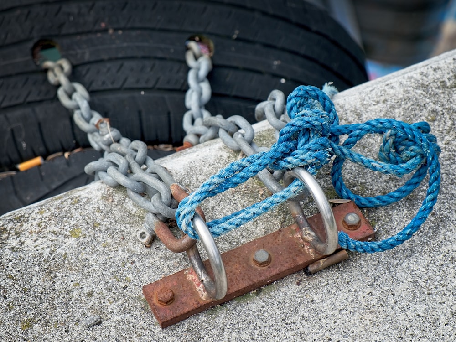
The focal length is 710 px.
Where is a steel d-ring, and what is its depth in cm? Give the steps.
Position in the image: (324, 209)
Endpoints: (296, 167), (330, 253)
Apparent span = sqrt((330 - 296)**2 + (253 - 167)**2) = 92 px
Actual span ~ 9.1 cm
Depth = focal length * actual span / apparent span = 710 * 9.1 / 92 = 70.2 cm
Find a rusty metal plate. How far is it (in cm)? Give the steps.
Position in the image: (245, 269)
Endpoints: (152, 309), (363, 218)
Apparent span = sqrt((363 - 152)**2 + (309 - 218)**2) = 230 px
Actual span ~ 23.9 cm
Depth = focal length * actual span / apparent span = 710 * 23.9 / 230 = 73.8 cm
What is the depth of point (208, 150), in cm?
83.2
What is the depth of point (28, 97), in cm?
107.8
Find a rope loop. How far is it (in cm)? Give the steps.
Position in the image: (316, 153)
Endpoints: (179, 204), (438, 153)
Apparent span = sqrt((438 - 179)**2 + (204 - 153)**2) = 264 px
Actual span ~ 27.1 cm
Depth = focal length * actual span / apparent span = 710 * 27.1 / 264 = 72.9 cm
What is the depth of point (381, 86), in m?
0.86
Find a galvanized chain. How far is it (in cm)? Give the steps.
Position in the image: (117, 154)
Endpoints: (48, 61), (165, 219)
Apparent span = sqrt((165 - 48)**2 + (219 - 61)**2) = 197 px
Actual span ~ 22.5 cm
Depth = focal length * actual span / apparent span = 710 * 22.5 / 197 = 81.1 cm
